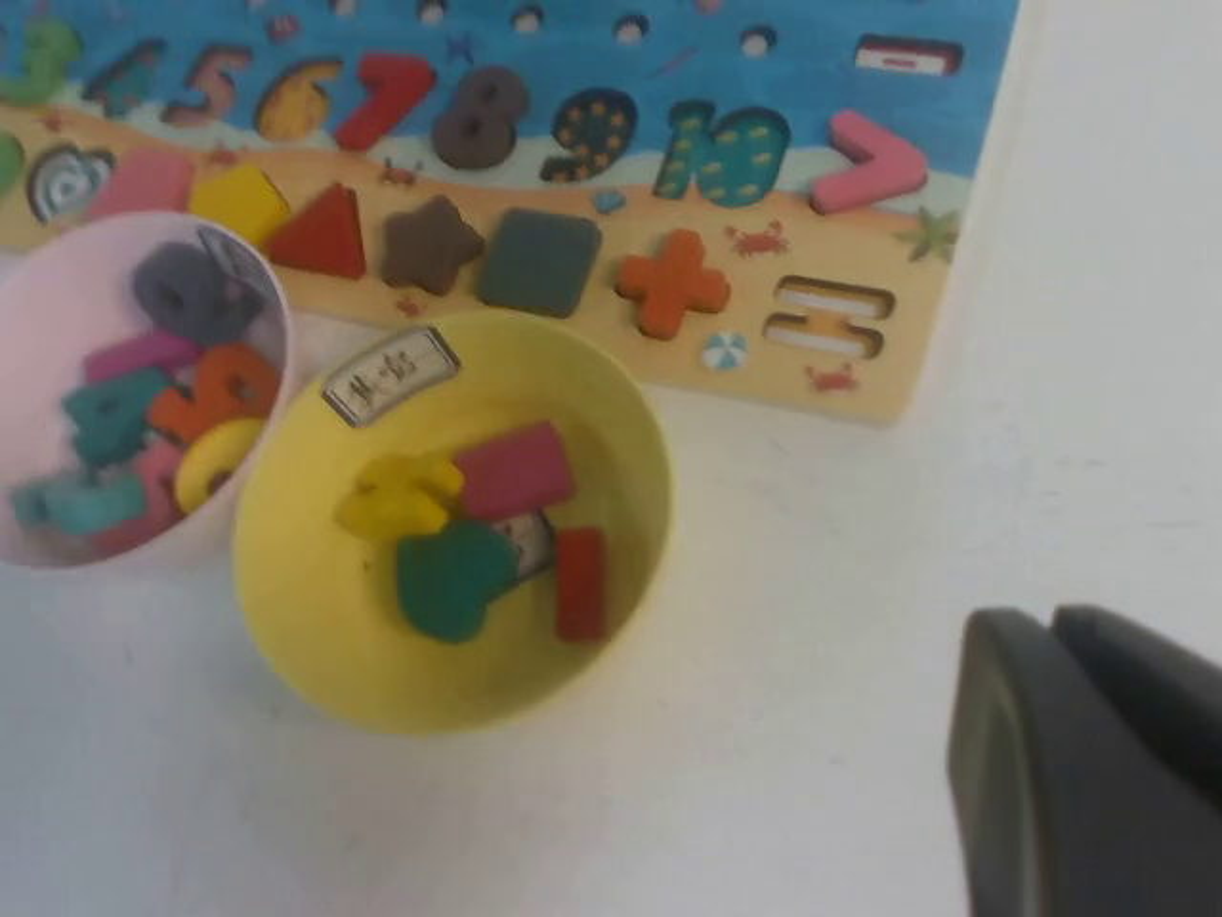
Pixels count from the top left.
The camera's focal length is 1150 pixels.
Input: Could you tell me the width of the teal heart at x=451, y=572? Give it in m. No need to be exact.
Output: 0.03 m
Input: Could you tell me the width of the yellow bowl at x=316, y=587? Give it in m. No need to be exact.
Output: 0.12 m
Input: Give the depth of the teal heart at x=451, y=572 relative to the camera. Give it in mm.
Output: 334 mm
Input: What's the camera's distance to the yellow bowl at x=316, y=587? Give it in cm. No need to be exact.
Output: 34 cm
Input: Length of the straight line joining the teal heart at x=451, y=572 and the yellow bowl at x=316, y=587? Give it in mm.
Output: 41 mm
